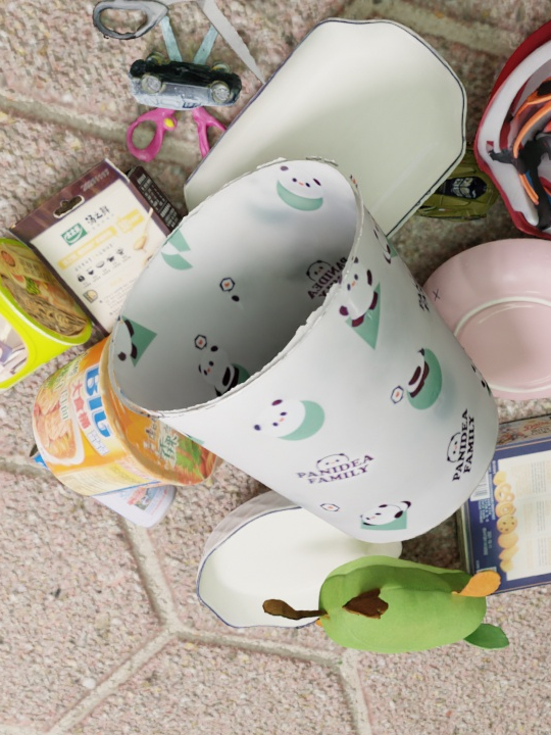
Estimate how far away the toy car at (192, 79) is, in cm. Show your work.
Endpoints: (128, 74), (239, 94)
True span ≈ 9.1 cm
Span in pixels = √((239 − 128)² + (94 − 74)²) = 113 px
Focal length ≈ 940 px
Depth = focal length × true span / span in pixels = 940 × 9.1 / 113 = 75.7 cm
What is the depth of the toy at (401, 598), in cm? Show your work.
Endpoints: (262, 604), (487, 604)
True span ≈ 21.6 cm
Span in pixels = 487 − 262 = 225 px
Depth = focal length × true span / span in pixels = 940 × 21.6 / 225 = 90.2 cm
